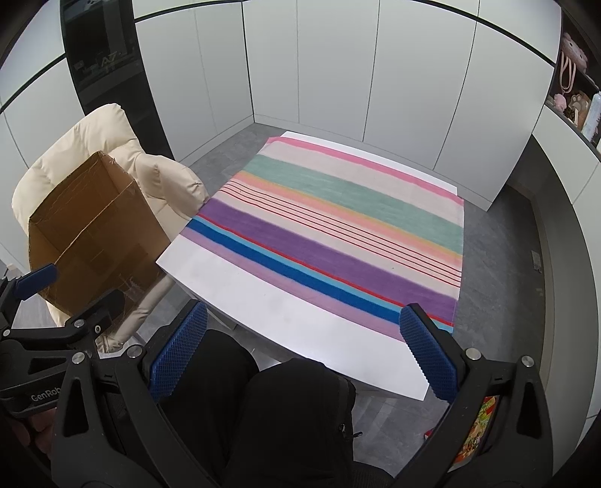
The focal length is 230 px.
In this image, the depth of the striped cloth seen at (338, 233) is roughly 44.1 cm.
The spot at (469, 250) sits 94.3 cm from the camera.
Seen from the camera, the spot at (224, 88) lies at a depth of 125.6 cm.
The depth of the spot at (382, 354) is 30.4 cm.
From the viewpoint of this photo, the spot at (304, 77) is 117.7 cm away.
